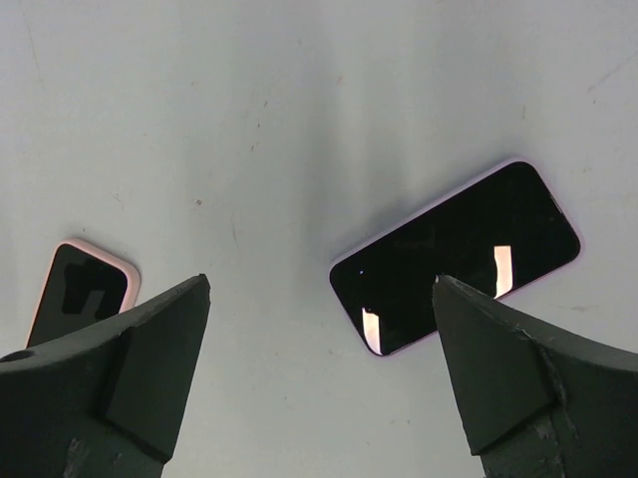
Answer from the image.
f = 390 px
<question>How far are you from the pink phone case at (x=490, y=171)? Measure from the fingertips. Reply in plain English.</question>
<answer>Distance from the claw tips to the pink phone case at (x=490, y=171) is estimated at 5.9 in.</answer>
